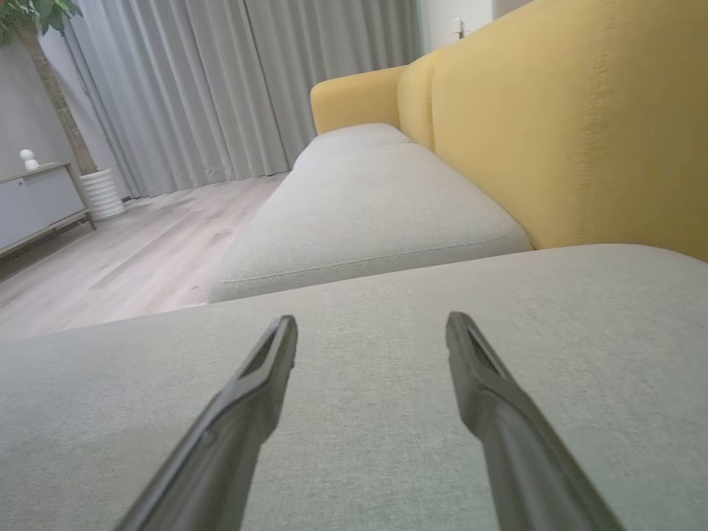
Between the spot at pixel (368, 87) and the spot at pixel (96, 147), the more distant from the lens is the spot at pixel (96, 147).
Looking at the spot at pixel (183, 338) and the spot at pixel (513, 472), the camera sits closer to the spot at pixel (513, 472).
Looking at the spot at pixel (141, 96) and the spot at pixel (532, 337), the one further back is the spot at pixel (141, 96).
The estimated depth of the spot at pixel (669, 165) from the camera is 19.0 inches.
A straight line from the spot at pixel (141, 96) to the spot at pixel (513, 472) would be 167.3 inches long.
